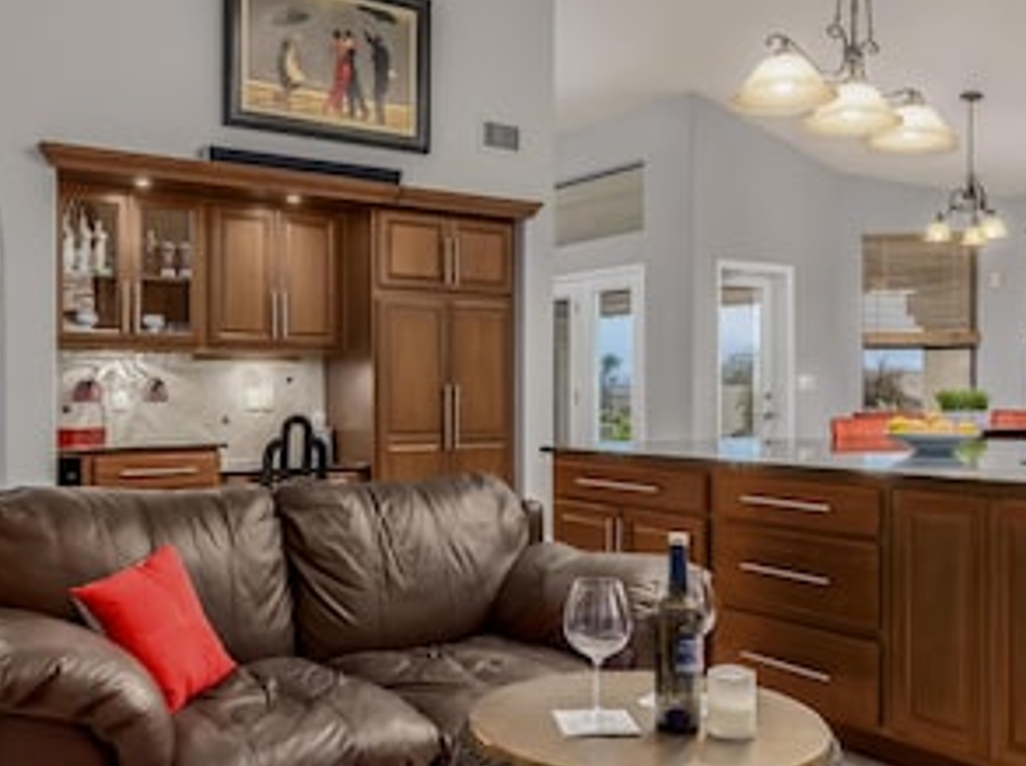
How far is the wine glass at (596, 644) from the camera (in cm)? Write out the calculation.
Edges: (588, 576), (597, 737)
True size: about 27.7 cm
Apparent size = sqrt((597 - 588)^2 + (737 - 576)^2) = 161 px
Focal length: about 1070 px
Depth = focal length * true size / apparent size = 1070 * 27.7 / 161 = 184.1 cm
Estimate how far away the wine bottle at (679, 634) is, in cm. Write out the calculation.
Edges: (680, 532), (679, 736)
True size: about 33.8 cm
Apparent size = sqrt((680 - 679)^2 + (736 - 532)^2) = 204 px
Depth = focal length * true size / apparent size = 1070 * 33.8 / 204 = 177.3 cm
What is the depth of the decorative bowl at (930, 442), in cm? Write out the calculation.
Edges: (894, 440), (980, 440)
True size: about 29.3 cm
Apparent size = 980 - 894 = 86 px
Depth = focal length * true size / apparent size = 1070 * 29.3 / 86 = 364.5 cm
